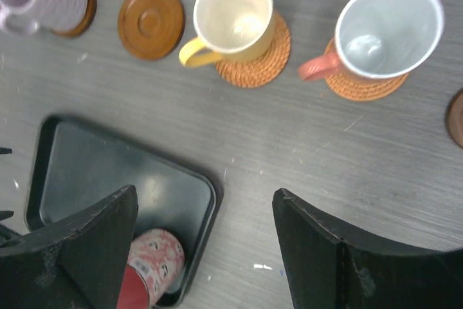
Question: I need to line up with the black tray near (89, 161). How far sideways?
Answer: 8.2 inches left

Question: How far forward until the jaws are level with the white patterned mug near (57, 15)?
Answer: approx. 13.6 inches

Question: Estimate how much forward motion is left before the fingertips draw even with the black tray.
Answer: approx. 9.0 inches

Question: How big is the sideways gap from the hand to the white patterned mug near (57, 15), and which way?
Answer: 8.8 inches left

